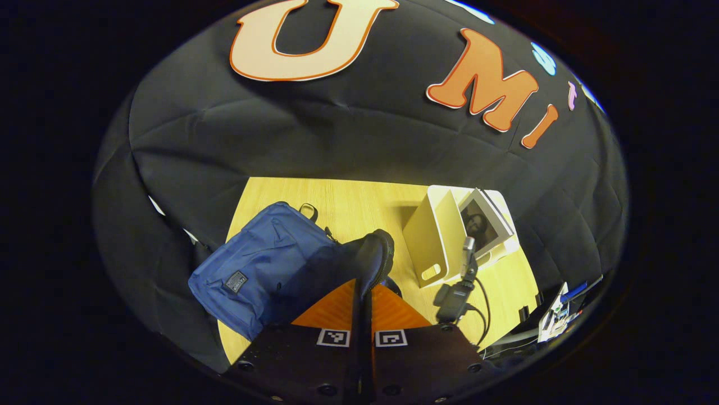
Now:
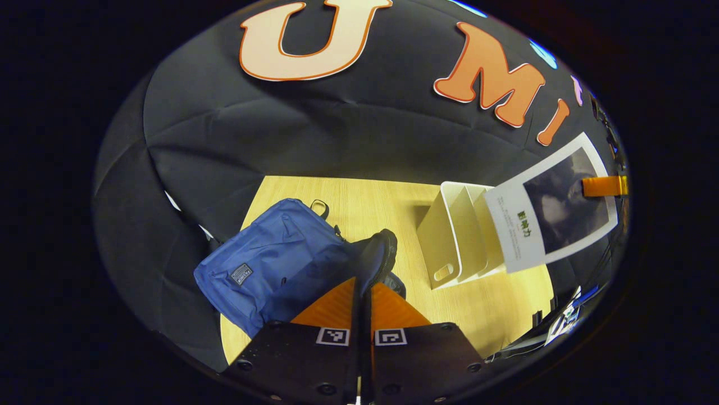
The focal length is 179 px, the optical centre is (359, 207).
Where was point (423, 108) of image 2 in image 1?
[413, 112]
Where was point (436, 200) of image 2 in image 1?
[423, 203]
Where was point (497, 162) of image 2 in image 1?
[481, 164]
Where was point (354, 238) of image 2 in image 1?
[344, 238]
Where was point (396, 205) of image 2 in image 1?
[382, 206]
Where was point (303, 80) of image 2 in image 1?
[294, 80]
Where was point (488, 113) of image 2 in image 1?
[476, 118]
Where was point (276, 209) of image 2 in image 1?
[265, 214]
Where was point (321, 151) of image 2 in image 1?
[307, 152]
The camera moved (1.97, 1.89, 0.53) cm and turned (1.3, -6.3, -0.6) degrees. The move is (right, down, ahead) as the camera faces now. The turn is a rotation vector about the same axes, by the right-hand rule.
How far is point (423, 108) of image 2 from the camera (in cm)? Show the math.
In image 1: (413, 112)
Lens distortion: too large to triangulate
Estimated depth ~ 35.5 cm
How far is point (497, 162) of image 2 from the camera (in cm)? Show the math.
In image 1: (481, 164)
Lens distortion: too large to triangulate
Estimated depth ~ 51.3 cm
